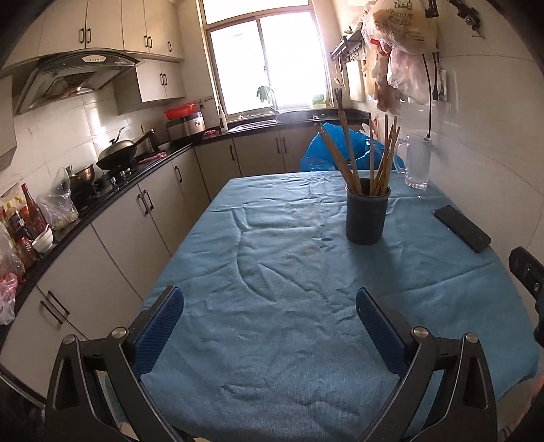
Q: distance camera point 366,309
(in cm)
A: Close to 9.5 cm.
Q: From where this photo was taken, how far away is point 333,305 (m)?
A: Estimated at 0.267 m.
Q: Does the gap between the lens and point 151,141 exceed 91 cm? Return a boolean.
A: true
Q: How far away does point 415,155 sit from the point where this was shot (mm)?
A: Point 415,155 sits about 467 mm away.
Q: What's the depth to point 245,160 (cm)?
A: Approximately 162.0 cm.
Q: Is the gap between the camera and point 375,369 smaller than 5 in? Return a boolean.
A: false
